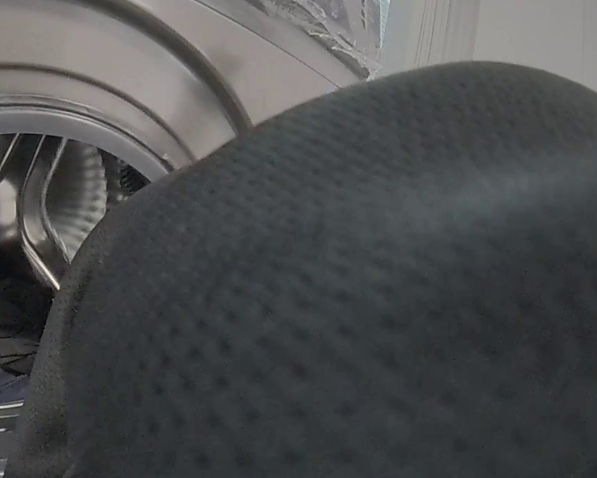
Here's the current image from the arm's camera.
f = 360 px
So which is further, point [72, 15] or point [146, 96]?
point [146, 96]
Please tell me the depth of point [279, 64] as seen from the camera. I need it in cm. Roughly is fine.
28 cm
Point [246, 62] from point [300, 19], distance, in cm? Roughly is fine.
7 cm
